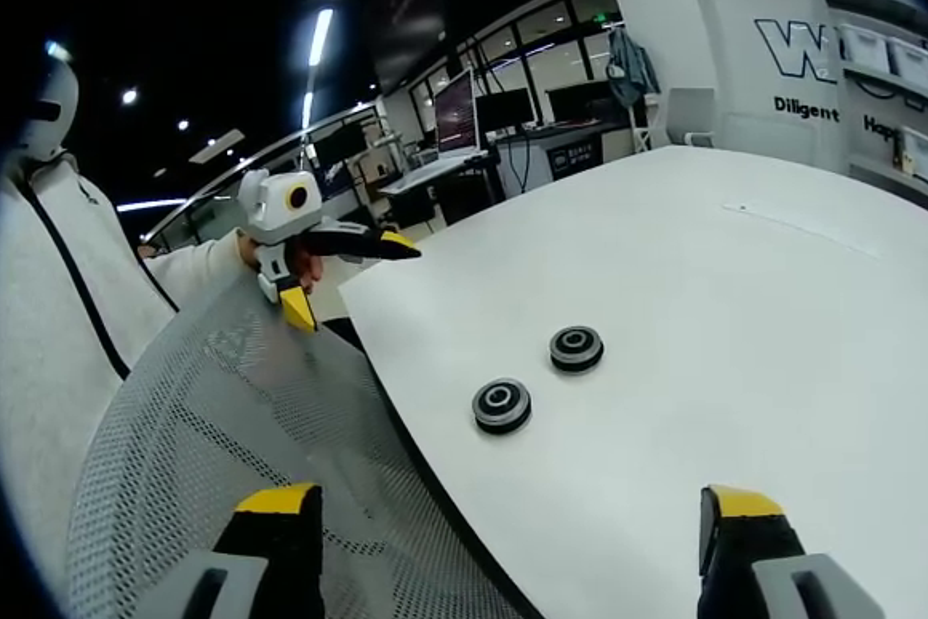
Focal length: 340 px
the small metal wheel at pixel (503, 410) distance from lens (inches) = 9.2
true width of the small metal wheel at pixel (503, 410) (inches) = 1.7
